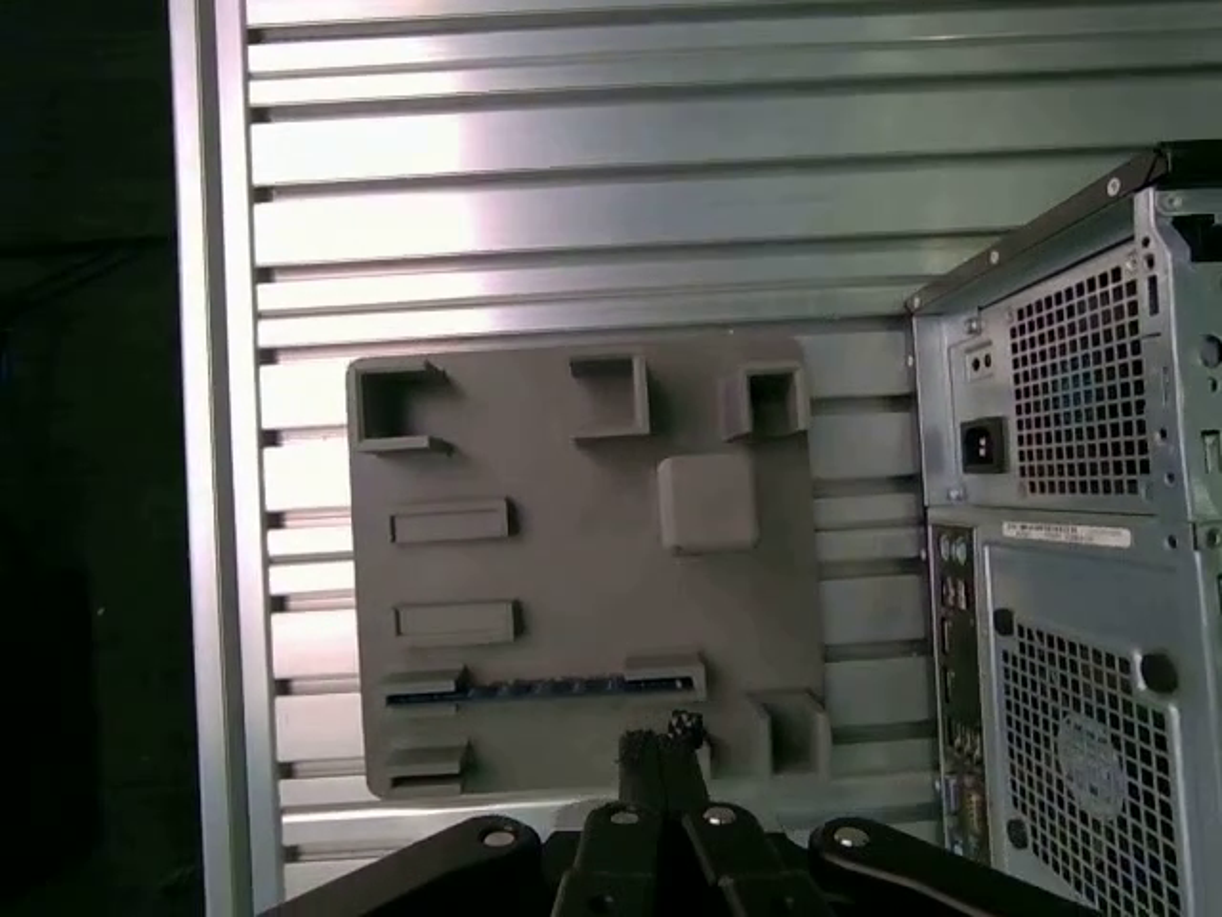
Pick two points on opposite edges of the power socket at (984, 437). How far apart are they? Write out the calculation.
Real span ≈ 2.4 cm
Edges: (984, 417), (984, 472)
Span in the image = 472 − 417 = 55 px
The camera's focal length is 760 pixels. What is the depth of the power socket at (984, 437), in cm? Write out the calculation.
Distance from the camera = focal length × real span ÷ span in the image = 760 × 2.4 ÷ 55 = 33.2 cm
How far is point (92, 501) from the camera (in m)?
1.160
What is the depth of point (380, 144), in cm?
36.8
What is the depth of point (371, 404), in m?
0.333
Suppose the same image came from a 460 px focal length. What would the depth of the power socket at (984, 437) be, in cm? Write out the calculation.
Distance from the camera = focal length × real span ÷ span in the image = 460 × 2.4 ÷ 55 = 20.1 cm
